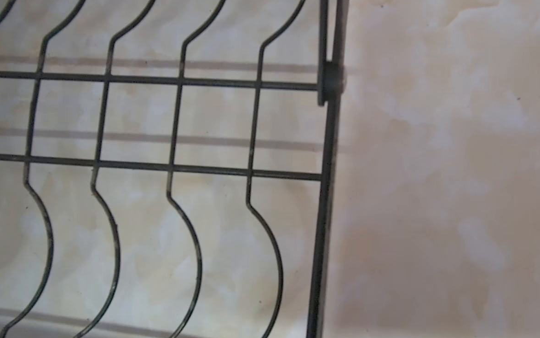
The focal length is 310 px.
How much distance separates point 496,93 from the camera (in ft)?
0.453

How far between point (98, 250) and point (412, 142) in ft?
0.543

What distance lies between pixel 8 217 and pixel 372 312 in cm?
19.5

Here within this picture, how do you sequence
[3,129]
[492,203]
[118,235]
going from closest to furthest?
[492,203]
[118,235]
[3,129]

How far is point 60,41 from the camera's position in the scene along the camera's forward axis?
7.34 inches

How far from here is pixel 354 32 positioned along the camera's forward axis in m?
0.157

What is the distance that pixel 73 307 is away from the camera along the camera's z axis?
6.57 inches

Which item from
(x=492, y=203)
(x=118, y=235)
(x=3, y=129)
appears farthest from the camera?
(x=3, y=129)

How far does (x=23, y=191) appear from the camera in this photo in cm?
18.0

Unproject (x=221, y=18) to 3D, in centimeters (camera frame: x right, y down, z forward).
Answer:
(-2.3, -7.1, 16.9)

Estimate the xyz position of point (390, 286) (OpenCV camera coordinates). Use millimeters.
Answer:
(57, 52, 136)

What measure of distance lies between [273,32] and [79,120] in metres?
0.110

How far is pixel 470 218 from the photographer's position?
133 mm

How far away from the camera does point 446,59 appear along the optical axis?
0.478ft

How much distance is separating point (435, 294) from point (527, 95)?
0.098 meters

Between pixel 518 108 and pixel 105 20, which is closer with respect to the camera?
pixel 518 108

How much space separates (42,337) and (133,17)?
0.163m

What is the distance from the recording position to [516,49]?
0.139 meters

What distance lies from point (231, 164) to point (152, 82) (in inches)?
2.29

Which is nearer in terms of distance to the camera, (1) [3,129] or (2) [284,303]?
(2) [284,303]

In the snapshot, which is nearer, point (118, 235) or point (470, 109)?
point (470, 109)

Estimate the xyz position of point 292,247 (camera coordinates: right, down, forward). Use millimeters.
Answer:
(12, 36, 148)

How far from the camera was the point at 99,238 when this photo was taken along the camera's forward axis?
168 mm
